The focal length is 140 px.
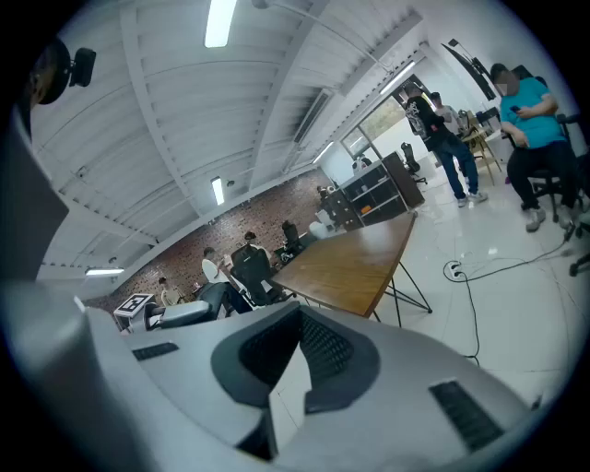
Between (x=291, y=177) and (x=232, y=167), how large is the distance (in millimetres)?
2309

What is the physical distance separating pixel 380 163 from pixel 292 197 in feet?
10.421

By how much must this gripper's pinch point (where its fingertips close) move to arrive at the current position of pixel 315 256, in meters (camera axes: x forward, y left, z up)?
(0.821, -0.132, -0.102)

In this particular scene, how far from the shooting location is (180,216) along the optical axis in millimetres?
2813

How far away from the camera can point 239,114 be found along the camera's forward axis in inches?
61.33

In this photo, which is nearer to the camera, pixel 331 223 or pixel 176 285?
pixel 176 285

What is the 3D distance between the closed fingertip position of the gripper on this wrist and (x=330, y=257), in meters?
0.676

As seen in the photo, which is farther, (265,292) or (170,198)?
(170,198)

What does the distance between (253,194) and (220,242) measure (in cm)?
170.3

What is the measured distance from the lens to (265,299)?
1524mm

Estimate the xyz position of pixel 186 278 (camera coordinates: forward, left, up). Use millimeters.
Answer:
(2847, 2758, -1124)

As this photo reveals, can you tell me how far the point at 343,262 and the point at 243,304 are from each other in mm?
2037

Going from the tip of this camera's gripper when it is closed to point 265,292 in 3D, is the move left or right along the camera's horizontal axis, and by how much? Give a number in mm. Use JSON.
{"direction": "left", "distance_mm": 359}

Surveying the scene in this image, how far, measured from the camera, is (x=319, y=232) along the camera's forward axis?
4234mm

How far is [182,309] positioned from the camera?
0.157 meters

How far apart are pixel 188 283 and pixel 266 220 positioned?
8.860ft

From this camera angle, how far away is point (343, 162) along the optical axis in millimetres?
4428

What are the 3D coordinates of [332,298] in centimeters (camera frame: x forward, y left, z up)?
(43.2, -11.7, -21.5)

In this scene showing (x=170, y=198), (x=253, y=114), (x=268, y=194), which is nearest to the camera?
(x=253, y=114)

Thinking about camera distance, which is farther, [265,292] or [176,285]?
[176,285]

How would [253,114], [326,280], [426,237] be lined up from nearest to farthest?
[326,280], [426,237], [253,114]

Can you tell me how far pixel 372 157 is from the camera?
3.752 m

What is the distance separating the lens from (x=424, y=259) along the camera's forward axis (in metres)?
1.048

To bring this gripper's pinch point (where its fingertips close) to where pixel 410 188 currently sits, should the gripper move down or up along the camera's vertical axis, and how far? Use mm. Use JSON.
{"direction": "up", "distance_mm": 678}

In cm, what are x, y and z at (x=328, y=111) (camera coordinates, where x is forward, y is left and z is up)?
(212.7, -60.4, 236.4)

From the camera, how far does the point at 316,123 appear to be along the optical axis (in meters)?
2.371

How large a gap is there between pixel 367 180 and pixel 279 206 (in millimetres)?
2797
